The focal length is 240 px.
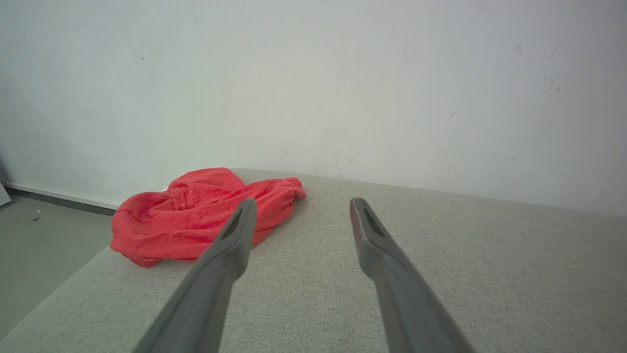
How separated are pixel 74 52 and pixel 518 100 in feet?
3.513

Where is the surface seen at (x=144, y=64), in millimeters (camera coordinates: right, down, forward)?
(-420, -266, 592)

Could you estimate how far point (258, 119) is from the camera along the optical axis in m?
0.605

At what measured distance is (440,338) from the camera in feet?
0.162

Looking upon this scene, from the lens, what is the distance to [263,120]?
1.979ft

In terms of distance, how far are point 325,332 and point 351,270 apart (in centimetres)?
7.0

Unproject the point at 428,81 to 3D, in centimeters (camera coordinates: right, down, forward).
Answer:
(23.4, -18.2, 48.7)

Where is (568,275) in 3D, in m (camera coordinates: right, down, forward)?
(0.291, 0.118, 0.260)

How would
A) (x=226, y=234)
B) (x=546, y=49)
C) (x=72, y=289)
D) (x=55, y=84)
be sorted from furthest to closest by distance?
(x=55, y=84) → (x=546, y=49) → (x=72, y=289) → (x=226, y=234)

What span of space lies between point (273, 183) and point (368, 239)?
30.8cm

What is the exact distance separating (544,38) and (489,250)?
0.409 metres

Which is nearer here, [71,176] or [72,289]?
[72,289]

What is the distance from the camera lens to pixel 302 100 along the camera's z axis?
0.559 m

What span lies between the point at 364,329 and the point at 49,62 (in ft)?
3.300

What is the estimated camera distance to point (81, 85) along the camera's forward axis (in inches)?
25.78

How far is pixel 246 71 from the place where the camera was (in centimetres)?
55.3

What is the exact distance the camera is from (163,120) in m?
0.661

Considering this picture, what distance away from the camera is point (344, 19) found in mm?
467

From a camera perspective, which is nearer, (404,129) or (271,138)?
(404,129)

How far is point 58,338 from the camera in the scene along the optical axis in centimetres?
20.9

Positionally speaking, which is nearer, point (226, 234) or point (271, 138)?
point (226, 234)

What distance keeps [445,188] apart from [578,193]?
0.959 ft

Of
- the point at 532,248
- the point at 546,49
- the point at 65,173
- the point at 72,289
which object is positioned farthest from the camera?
the point at 65,173
